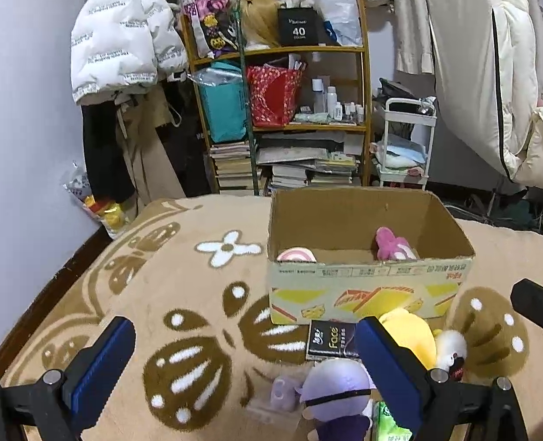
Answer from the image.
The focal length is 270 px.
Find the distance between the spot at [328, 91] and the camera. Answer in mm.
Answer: 1027 mm.
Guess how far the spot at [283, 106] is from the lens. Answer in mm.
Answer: 992 mm.
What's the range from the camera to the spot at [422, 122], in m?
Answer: 0.771 m.
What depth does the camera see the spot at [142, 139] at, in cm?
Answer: 100.0 cm.
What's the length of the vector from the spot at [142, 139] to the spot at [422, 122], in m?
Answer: 1.079 m.
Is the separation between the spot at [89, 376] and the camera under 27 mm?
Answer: Nope.
